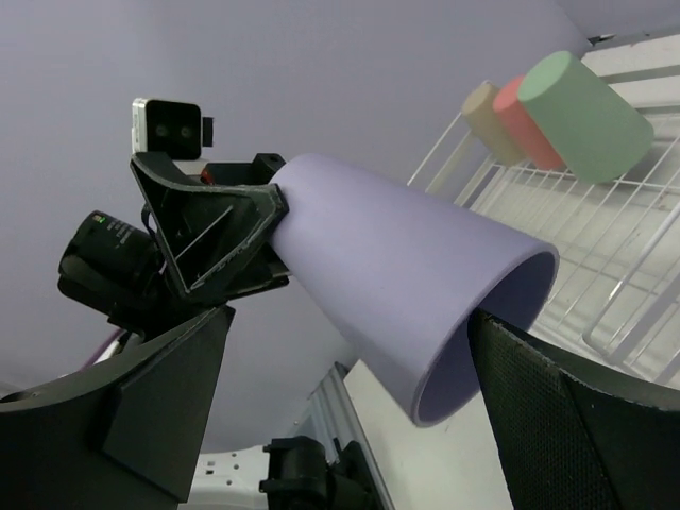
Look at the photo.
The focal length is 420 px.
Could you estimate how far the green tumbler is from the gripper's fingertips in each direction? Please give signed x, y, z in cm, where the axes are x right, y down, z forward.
25.2, -14.6, 26.4
